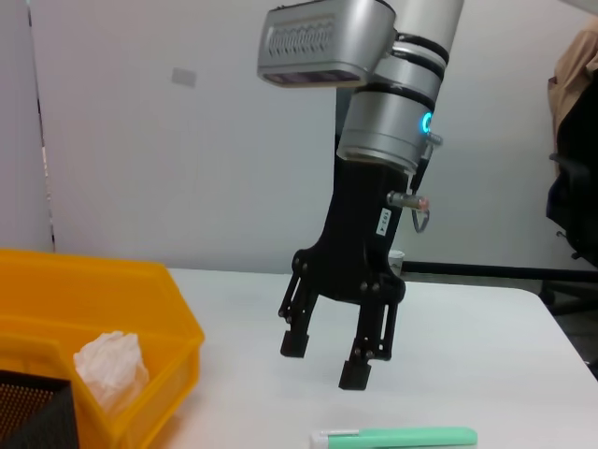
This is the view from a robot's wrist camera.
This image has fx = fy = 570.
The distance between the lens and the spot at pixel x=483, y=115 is 2.4 m.
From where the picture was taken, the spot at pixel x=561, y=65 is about 2.4 m away.
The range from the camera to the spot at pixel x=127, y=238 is 0.8 m.
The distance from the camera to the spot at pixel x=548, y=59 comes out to 2.4 m.
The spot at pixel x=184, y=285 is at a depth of 0.7 m.
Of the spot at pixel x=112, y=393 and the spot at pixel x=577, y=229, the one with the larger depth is the spot at pixel x=577, y=229.
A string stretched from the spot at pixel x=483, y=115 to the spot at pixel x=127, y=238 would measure 2.0 m.
